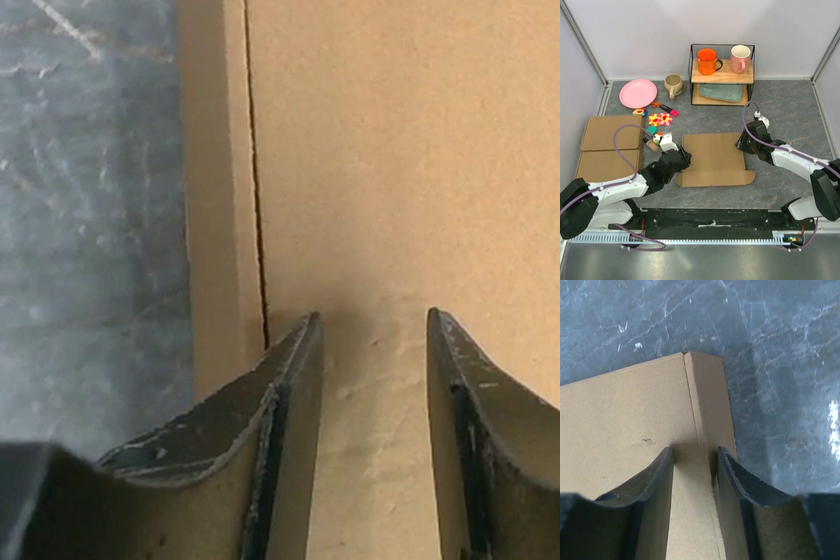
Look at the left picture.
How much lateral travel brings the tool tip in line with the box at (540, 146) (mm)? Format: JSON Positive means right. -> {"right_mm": 48}
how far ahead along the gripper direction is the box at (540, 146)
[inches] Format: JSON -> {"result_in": 2.5}
